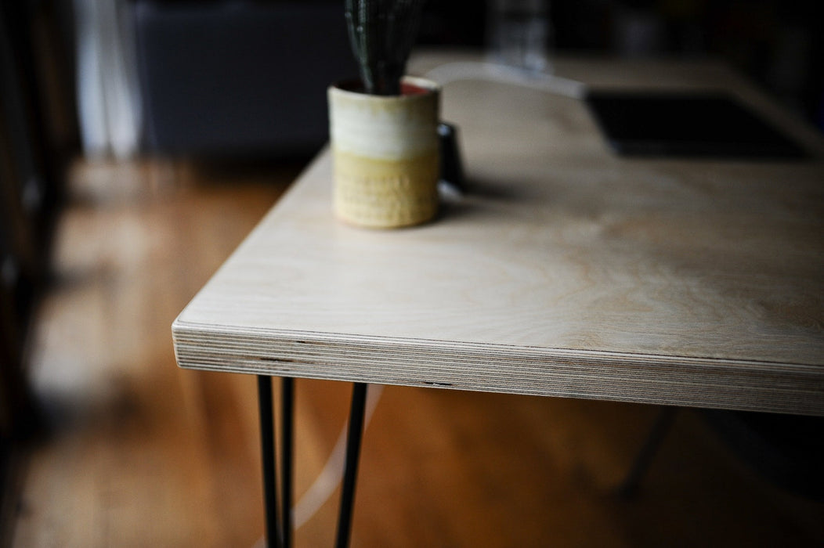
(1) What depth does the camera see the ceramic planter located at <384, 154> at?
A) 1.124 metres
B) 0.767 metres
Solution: B)
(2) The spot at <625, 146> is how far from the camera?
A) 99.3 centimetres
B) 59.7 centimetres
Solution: A)
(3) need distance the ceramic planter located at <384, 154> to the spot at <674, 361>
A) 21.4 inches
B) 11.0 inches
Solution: B)
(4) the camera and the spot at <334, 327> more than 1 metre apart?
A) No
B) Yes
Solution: A)
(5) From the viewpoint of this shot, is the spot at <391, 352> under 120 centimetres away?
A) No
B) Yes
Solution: B)
